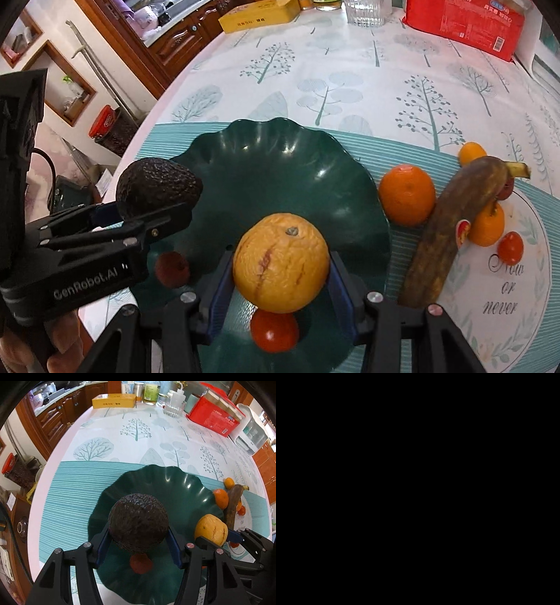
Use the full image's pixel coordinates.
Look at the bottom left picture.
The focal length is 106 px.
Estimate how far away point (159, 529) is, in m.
0.09
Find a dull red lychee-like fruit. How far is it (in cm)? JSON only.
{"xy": [140, 563], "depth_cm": 11.7}
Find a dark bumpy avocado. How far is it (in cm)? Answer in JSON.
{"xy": [138, 521], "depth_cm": 8.6}
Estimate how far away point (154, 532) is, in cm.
8.8
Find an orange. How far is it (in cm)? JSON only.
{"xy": [211, 529], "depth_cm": 11.4}
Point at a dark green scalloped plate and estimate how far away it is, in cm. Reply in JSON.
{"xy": [172, 484], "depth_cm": 18.3}
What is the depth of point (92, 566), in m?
0.06
